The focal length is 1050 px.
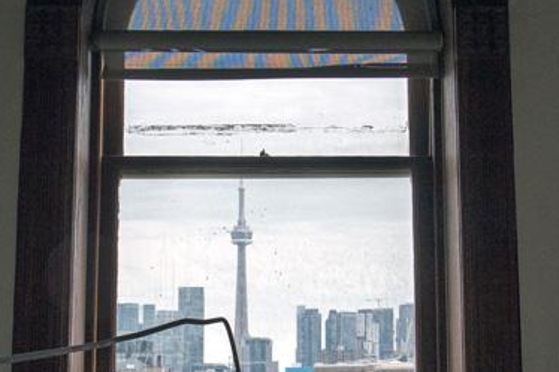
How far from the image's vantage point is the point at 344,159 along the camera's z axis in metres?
2.82

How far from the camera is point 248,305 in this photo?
9.09ft

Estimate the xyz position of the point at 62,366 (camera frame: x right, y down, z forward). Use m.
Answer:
(-0.52, 0.43, 2.53)

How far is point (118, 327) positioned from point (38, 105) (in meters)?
0.62

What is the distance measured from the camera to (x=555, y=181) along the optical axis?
262cm

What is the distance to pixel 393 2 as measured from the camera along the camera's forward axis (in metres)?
2.90

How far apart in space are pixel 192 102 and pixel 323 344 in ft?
2.42

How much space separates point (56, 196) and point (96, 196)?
0.20 m

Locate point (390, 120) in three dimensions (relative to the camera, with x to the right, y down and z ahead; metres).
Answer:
(0.30, -0.18, 2.87)

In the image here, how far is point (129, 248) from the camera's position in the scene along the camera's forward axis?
2.80 metres

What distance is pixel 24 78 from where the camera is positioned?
263 centimetres

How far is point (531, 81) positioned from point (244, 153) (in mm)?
769

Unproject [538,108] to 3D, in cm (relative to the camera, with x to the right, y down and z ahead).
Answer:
(65, -19, 265)

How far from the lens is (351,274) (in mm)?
2792

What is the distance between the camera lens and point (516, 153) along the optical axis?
8.62 ft

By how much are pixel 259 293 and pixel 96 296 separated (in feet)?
1.40

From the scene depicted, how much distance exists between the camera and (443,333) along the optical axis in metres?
2.76

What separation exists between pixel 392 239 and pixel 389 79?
0.44m
